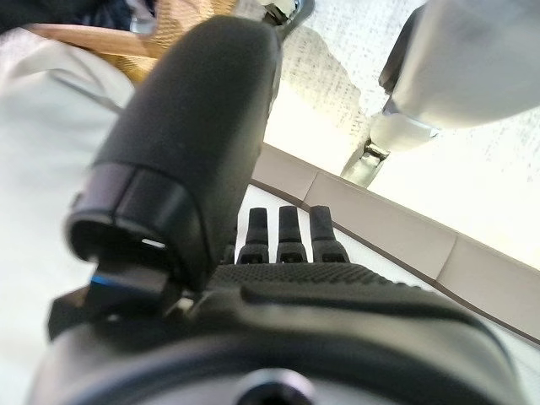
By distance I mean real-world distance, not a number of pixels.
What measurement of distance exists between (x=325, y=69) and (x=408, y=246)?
459 millimetres

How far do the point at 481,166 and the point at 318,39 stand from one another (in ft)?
1.585

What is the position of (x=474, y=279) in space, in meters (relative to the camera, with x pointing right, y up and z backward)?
(0.411, -0.144, -0.463)

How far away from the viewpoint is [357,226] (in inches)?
19.81

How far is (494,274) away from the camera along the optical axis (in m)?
0.466

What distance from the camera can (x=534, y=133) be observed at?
536 millimetres

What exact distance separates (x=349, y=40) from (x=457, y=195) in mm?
448

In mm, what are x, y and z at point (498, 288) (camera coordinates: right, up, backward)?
(448, -157, -454)

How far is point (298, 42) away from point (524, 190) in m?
0.627

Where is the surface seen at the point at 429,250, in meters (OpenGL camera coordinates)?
(0.344, -0.094, -0.490)

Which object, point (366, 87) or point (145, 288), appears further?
point (366, 87)

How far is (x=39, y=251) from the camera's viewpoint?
0.379m

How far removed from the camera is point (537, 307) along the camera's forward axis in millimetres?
434

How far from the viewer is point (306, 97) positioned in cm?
66.7

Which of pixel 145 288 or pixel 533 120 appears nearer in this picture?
pixel 145 288

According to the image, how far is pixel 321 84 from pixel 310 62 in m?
0.064

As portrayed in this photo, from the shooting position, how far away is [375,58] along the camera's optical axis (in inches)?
23.92

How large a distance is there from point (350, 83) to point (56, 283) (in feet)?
2.357

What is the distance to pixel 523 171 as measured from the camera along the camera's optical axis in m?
0.555

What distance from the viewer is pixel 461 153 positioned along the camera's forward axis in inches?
22.82

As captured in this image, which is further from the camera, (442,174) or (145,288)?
(442,174)
